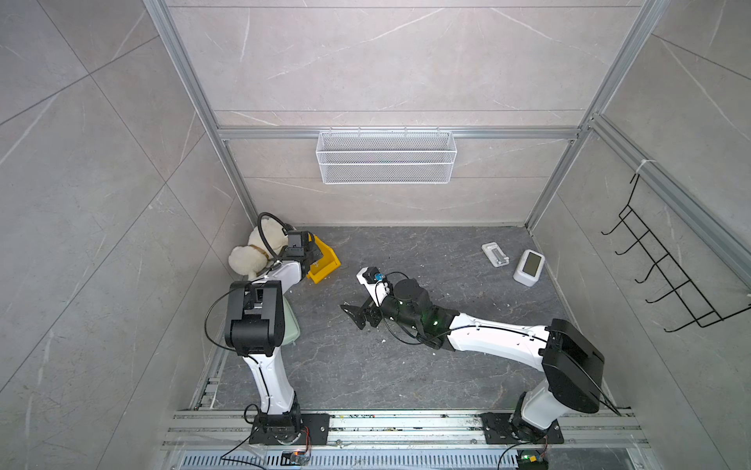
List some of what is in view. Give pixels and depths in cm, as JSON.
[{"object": "white wire mesh basket", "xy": [346, 160], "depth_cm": 90.5}]
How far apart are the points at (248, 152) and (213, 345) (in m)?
0.744
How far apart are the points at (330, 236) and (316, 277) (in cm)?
23.5
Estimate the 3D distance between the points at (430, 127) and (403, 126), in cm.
8.8
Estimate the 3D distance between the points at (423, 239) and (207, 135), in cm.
84.8
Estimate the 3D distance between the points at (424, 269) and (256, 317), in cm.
69.1
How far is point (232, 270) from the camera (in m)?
1.028
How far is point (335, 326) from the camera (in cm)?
94.0
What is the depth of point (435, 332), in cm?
59.3
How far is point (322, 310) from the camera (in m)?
0.981
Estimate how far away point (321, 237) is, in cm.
119.4
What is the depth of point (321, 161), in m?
0.900
